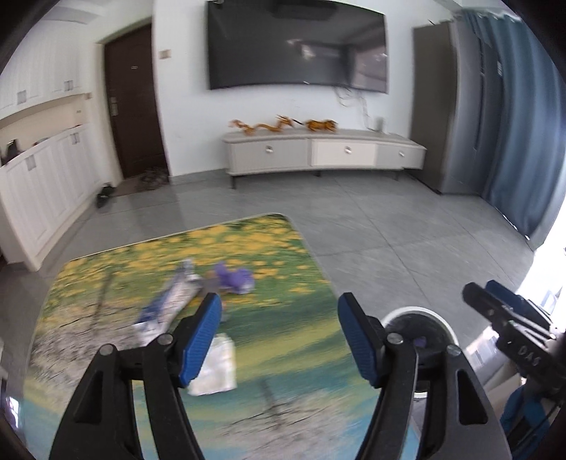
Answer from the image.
> What's the difference between how far the spot at pixel [334, 243] is and how far the spot at pixel [272, 412] is from the camera? Use inches.
That's about 37.1 inches.
> Give me the depth of the spot at pixel [367, 303]. Use inches.
That's 31.5 inches.
> From this vantage point, how far off is the spot at pixel [375, 292]? Use inches.
The spot at pixel [375, 292] sits about 33.2 inches away.
> Which is nearer to us in this shot, the spot at pixel [160, 297] or the spot at pixel [105, 202]?
The nearer one is the spot at pixel [160, 297].
> What's the distance from my viewpoint to the spot at pixel [164, 338]? Use inches.
Around 2.7 inches.
> Measure how far the spot at pixel [334, 243] and the spot at pixel [375, 292] are from each other. Use inches.
About 14.1 inches apart.
